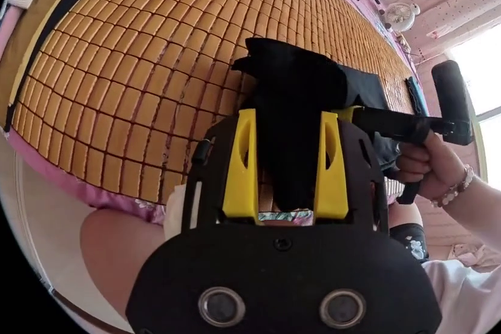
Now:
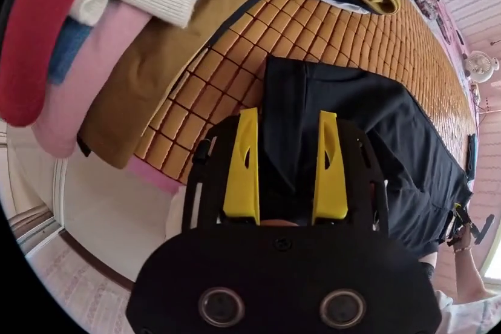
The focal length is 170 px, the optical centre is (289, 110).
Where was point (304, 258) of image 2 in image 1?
on the gripper
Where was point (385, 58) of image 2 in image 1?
out of view
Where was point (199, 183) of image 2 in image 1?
on the gripper
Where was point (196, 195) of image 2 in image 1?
on the gripper
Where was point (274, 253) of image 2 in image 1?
on the gripper
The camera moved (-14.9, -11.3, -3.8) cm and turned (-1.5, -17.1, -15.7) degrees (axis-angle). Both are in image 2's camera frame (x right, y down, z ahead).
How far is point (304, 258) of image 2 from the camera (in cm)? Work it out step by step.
In image 1: it moves with the camera, so can't triangulate
Depth by eye: about 4.1 cm
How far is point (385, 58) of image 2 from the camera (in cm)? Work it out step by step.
In image 1: out of view, so can't triangulate
Depth by eye: about 30.1 cm
